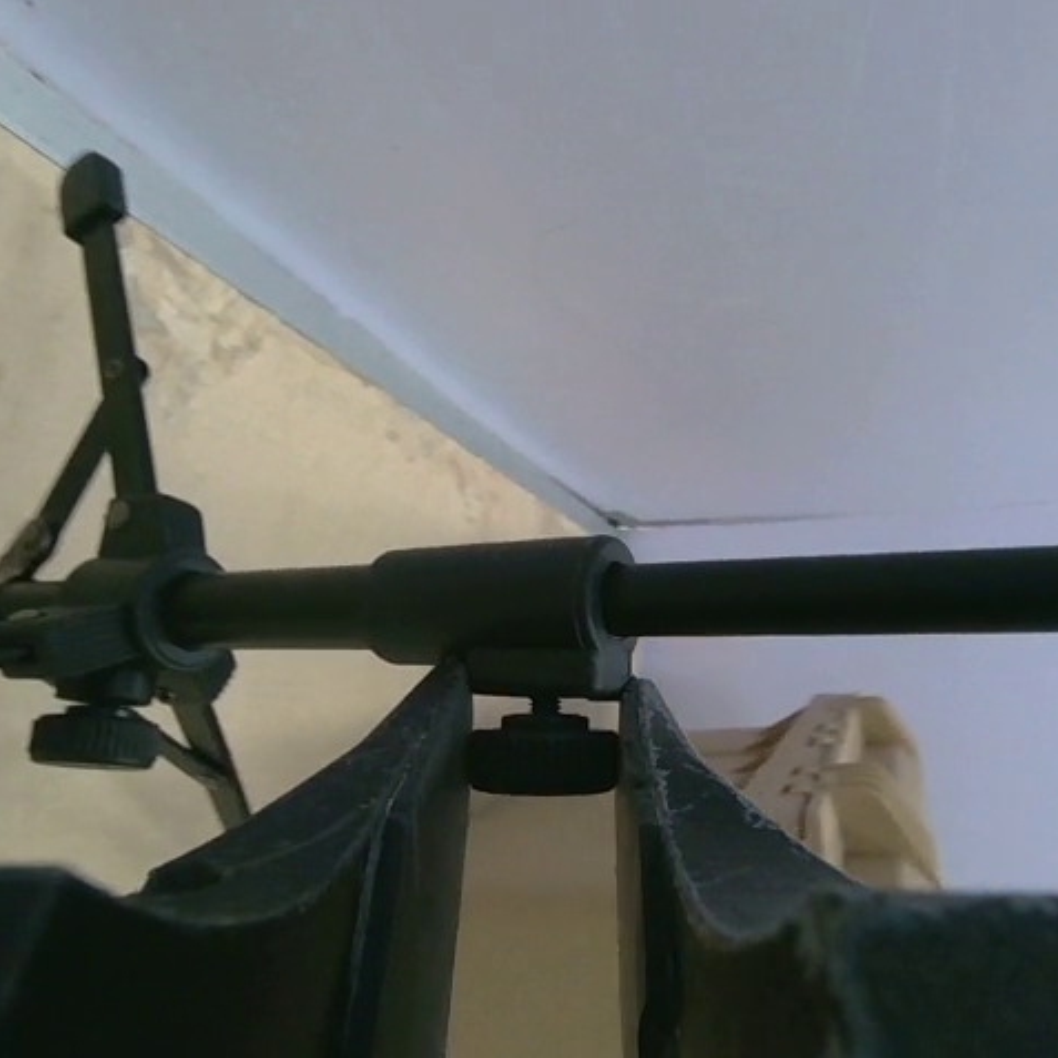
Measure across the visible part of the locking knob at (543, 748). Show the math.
True size ~ 1.4 cm
Edge pixels: (543, 699), (543, 795)
Size in the image = 795 - 699 = 96 px
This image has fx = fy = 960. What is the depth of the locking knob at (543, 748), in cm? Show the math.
Distance from the camera = focal length * true size / size in the image = 960 * 1.4 / 96 = 14.0 cm
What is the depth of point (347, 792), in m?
0.09
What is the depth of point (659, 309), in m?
0.42
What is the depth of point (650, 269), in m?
0.39
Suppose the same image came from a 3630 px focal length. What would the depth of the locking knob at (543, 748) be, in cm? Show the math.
Distance from the camera = focal length * true size / size in the image = 3630 * 1.4 / 96 = 52.9 cm
